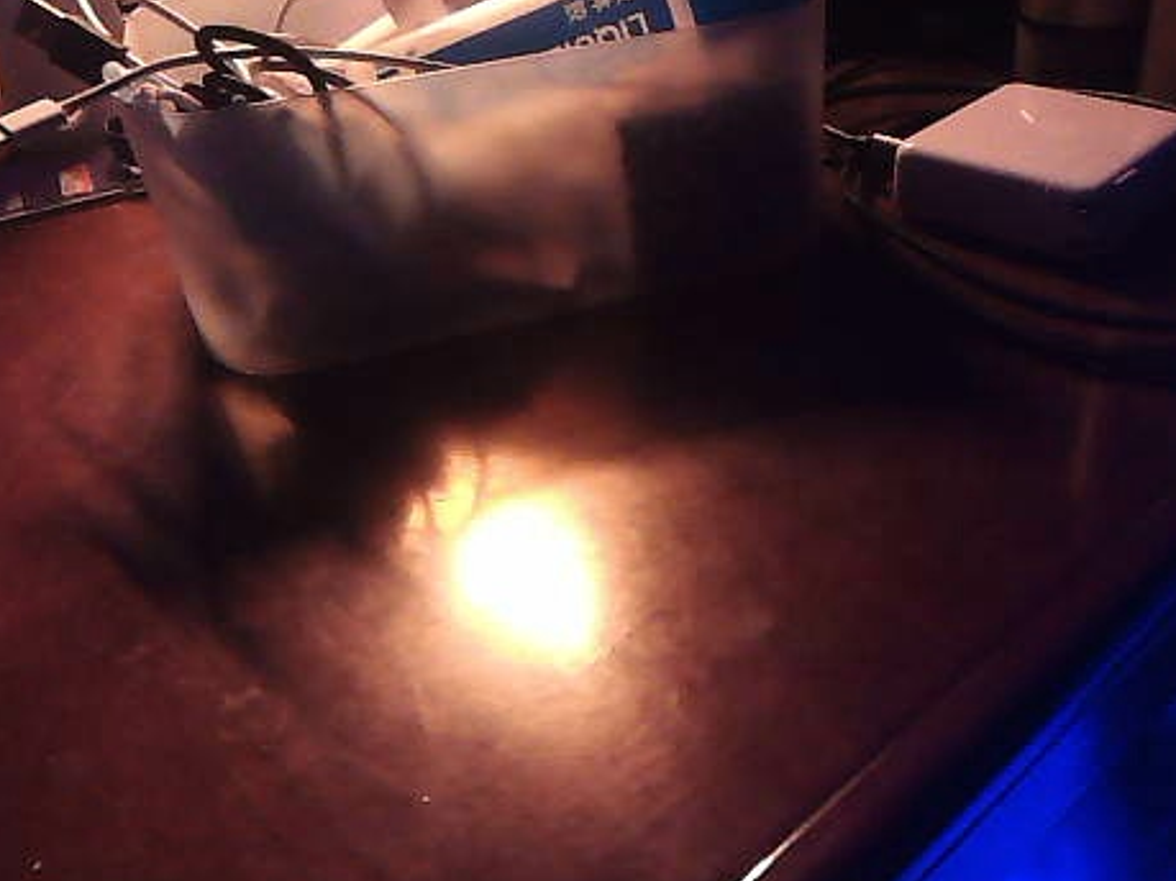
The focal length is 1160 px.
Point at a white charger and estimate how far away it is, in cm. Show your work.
Location: (1036, 167)
Endpoints: (903, 143), (1172, 194)
Apparent size = √((1172 - 903)² + (194 - 143)²) = 274 px
Actual size ≈ 9.3 cm
Depth = focal length · actual size / apparent size = 1160 · 9.3 / 274 = 39.4 cm
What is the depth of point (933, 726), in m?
0.24
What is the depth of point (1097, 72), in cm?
48.9
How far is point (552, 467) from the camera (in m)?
0.32
